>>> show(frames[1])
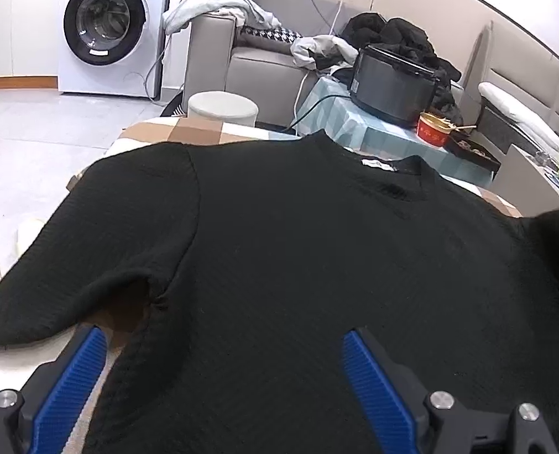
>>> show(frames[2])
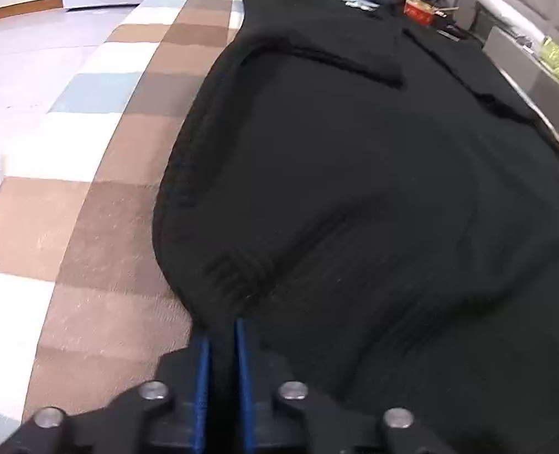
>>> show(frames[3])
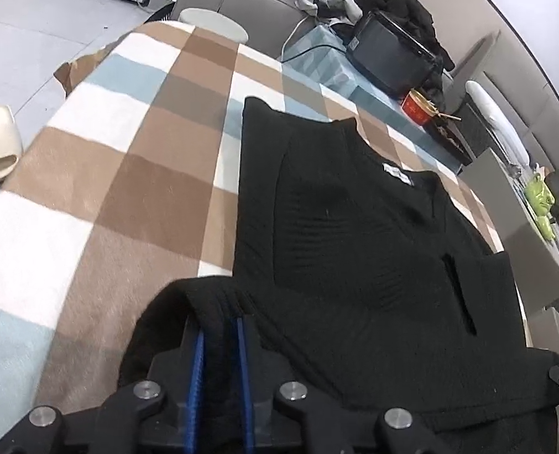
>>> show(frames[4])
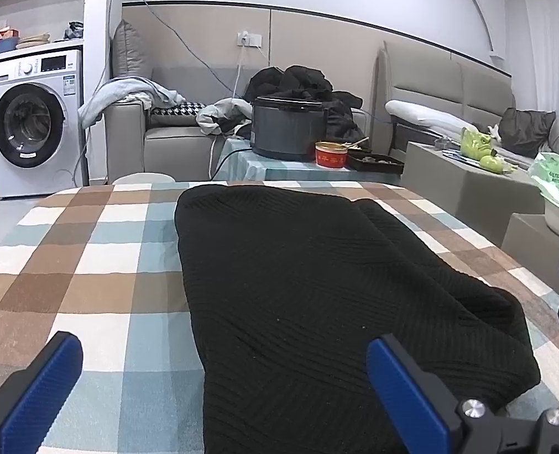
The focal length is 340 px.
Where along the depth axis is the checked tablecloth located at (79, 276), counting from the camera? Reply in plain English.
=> Somewhere near 30.9 cm.
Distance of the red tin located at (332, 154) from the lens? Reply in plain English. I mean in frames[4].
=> Its depth is about 118.7 cm.
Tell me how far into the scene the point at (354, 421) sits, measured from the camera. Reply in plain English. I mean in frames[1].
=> Around 16.1 cm.
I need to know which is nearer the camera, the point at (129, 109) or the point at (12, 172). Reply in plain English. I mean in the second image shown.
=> Looks like the point at (12, 172).
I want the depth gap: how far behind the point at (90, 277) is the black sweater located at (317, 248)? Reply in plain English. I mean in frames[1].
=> I'd say 6.0 cm.
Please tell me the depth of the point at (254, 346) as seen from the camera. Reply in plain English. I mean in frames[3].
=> Approximately 9.8 cm.
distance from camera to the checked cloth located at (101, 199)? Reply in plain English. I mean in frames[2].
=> Around 16.1 cm.
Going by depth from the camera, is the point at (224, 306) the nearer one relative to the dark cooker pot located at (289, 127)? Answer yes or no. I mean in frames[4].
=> Yes
